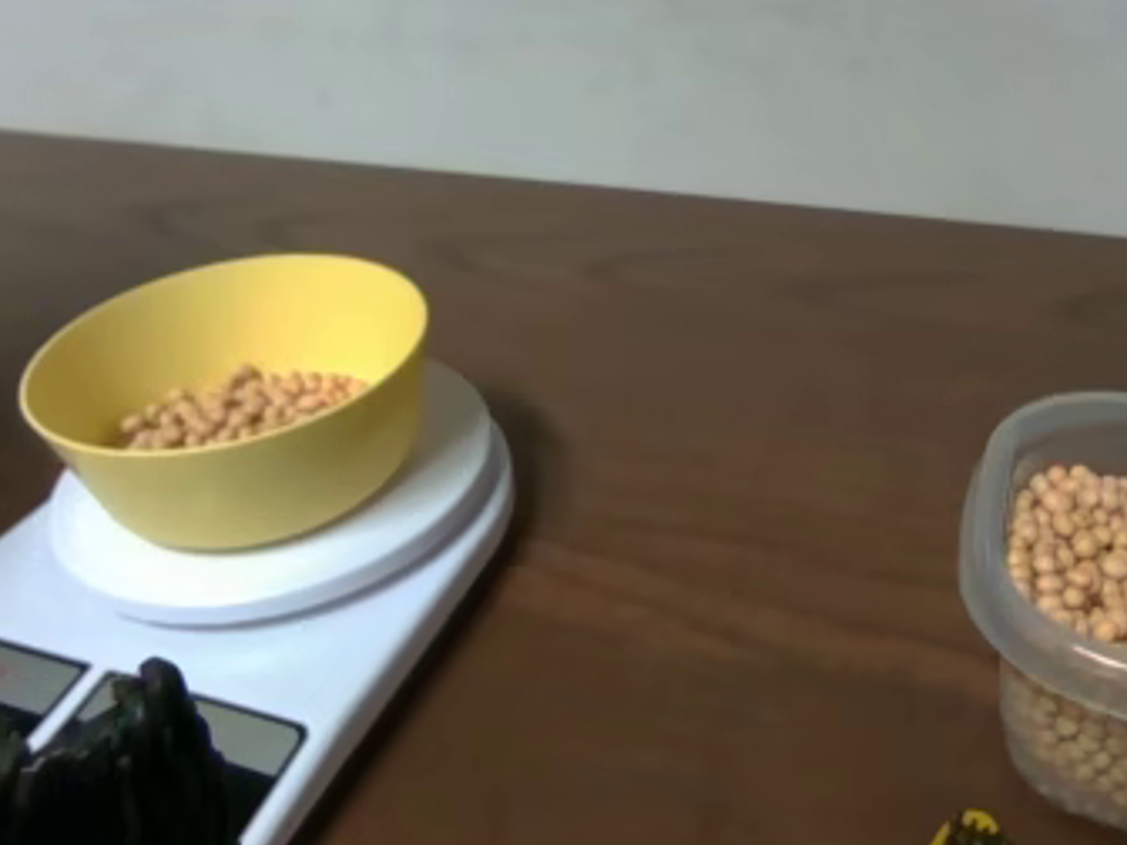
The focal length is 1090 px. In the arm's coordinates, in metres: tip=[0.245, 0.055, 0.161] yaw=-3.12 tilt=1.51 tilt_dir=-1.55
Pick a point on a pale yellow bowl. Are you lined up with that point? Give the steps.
Pale yellow bowl: pixel (286, 313)
Going straight down, the gripper lands: below the picture
Gap right in the picture: about -0.156 m
Gap up in the picture: about 0.280 m
Picture right, in the arm's axes = (cos(yaw), sin(yaw)) = (cos(-3.12), sin(-3.12)) = (-1.000, -0.022)
Picture up, in the arm's axes = (-sin(yaw), cos(yaw)) = (0.022, -1.000)
Move = gap right * picture right + gap up * picture up = -0.156 * (-1.000, -0.022) + 0.280 * (0.022, -1.000) = (0.162, -0.277) m
Goal = tip + move = (0.245, 0.055) + (0.162, -0.277) = (0.407, -0.222) m
Distance to move = sqrt(0.162^2 + (-0.277)^2) = 0.321 m
Lined up (within 0.02 m)? 0.321 >= 0.02, so no
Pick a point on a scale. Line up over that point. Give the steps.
Scale: pixel (296, 622)
Going straight down, the gripper lands: below the picture
Gap right in the picture: about -0.124 m
Gap up in the picture: about 0.176 m
Picture right, in the arm's axes = (cos(yaw), sin(yaw)) = (cos(-3.12), sin(-3.12)) = (-1.000, -0.022)
Picture up, in the arm's axes = (-sin(yaw), cos(yaw)) = (0.022, -1.000)
Move = gap right * picture right + gap up * picture up = -0.124 * (-1.000, -0.022) + 0.176 * (0.022, -1.000) = (0.128, -0.173) m
Goal = tip + move = (0.245, 0.055) + (0.128, -0.173) = (0.373, -0.118) m
Distance to move = sqrt(0.128^2 + (-0.173)^2) = 0.215 m
Lined up already (within 0.02 m)? 0.215 >= 0.02, so no
